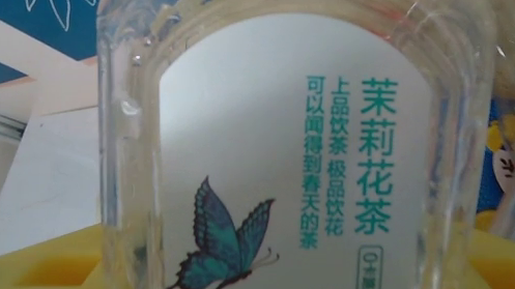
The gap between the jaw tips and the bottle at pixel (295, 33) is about 60 mm.
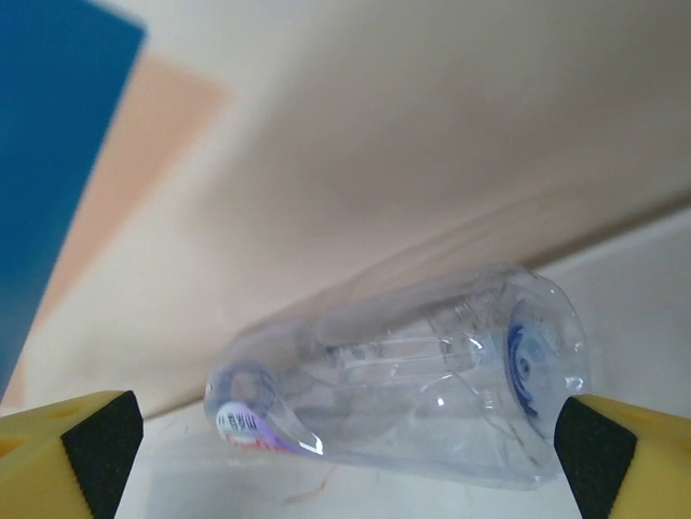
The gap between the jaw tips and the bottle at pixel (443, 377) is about 78 mm.
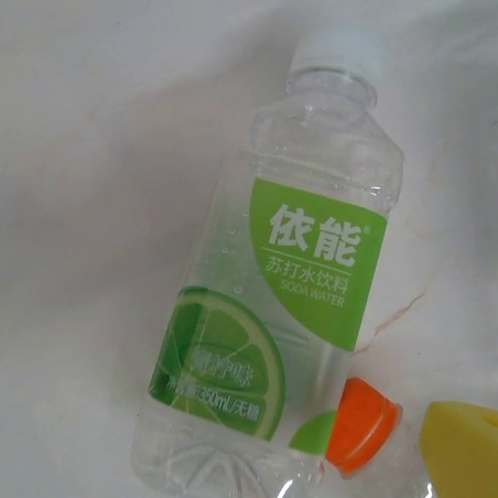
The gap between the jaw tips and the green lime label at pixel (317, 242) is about 60 mm.
